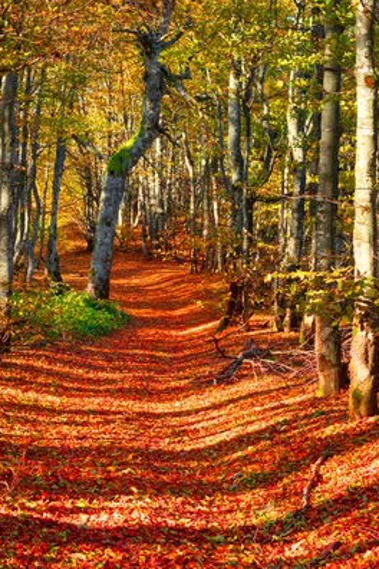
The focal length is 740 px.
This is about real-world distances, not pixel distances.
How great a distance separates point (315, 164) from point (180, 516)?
14172 mm

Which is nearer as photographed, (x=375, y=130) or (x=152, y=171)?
(x=375, y=130)

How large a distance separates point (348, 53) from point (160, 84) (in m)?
16.2

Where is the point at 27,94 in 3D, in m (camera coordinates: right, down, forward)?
(-4.84, -5.69, 22.27)

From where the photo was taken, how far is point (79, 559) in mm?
6638

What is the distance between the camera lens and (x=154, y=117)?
88.6 ft

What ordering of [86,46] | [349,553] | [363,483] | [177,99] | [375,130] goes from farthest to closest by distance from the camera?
1. [177,99]
2. [86,46]
3. [375,130]
4. [363,483]
5. [349,553]

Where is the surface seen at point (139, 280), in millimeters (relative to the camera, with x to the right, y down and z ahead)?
(-2856, -200, 42579)

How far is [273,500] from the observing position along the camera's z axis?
8.48m

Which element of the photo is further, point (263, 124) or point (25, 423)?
point (263, 124)

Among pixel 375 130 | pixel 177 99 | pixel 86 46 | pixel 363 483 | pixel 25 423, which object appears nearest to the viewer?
pixel 363 483

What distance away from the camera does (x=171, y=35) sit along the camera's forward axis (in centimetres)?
2545

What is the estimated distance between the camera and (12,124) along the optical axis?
1857 cm

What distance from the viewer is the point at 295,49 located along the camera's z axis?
54.7ft

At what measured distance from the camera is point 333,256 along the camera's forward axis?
32.5 ft

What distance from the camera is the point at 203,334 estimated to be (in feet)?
76.4

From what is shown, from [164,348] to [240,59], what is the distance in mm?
8797

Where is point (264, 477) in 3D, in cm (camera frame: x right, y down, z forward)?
(95, 243, 924)

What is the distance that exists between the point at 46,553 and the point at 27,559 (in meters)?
0.26

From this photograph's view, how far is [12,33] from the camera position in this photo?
12.7m

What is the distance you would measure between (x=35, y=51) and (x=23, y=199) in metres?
16.1

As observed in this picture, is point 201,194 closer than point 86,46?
No

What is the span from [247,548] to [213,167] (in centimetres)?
3281
